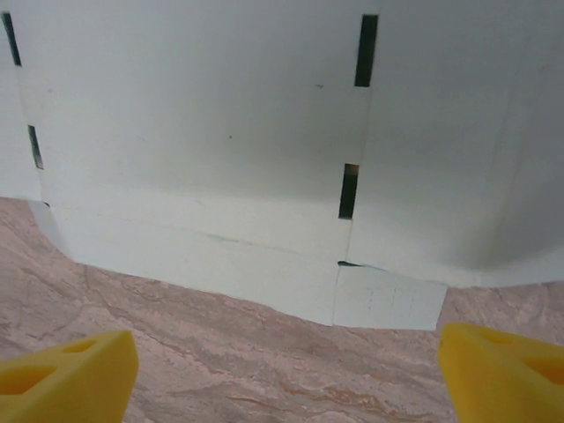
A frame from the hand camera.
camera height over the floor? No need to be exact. 14 centimeters
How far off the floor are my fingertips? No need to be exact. 7 centimeters
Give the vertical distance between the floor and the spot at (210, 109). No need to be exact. 2 centimeters
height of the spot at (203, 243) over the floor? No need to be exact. 2 centimeters
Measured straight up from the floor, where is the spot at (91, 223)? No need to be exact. 2 centimeters
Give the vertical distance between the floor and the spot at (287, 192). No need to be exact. 2 centimeters
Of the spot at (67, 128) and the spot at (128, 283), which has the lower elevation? the spot at (128, 283)
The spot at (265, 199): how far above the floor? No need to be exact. 2 centimeters
